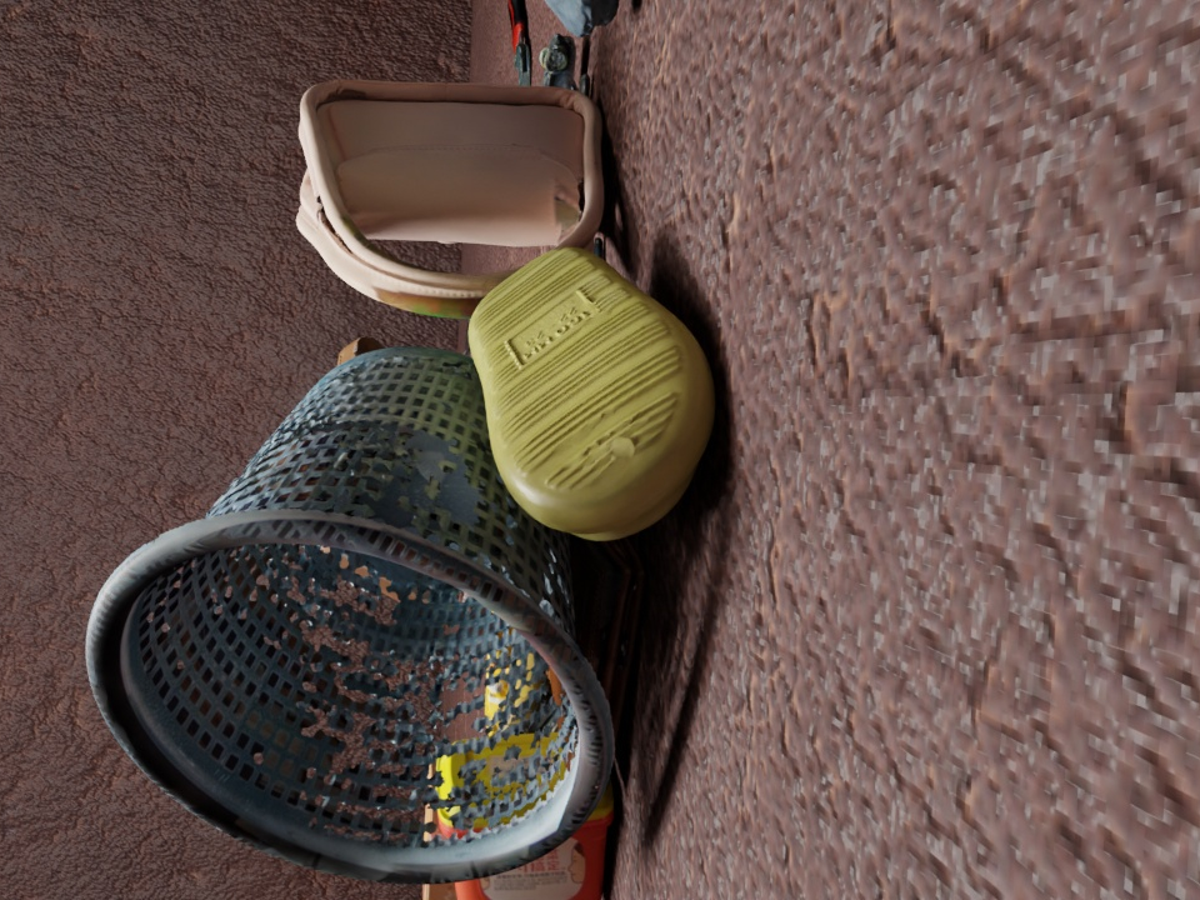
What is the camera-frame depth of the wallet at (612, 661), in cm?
59.2
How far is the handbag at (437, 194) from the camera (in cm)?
67.7
